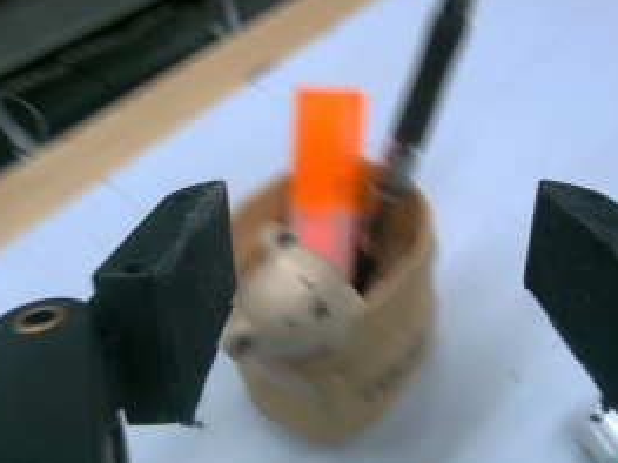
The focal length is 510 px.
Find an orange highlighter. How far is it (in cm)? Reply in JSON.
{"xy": [327, 118], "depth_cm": 16.5}
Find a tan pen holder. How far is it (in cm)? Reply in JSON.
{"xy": [325, 391], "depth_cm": 16.2}
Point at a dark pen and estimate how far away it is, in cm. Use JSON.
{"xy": [452, 17], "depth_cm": 14.5}
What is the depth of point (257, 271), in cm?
13.1
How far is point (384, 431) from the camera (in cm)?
20.1
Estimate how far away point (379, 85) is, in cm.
34.2
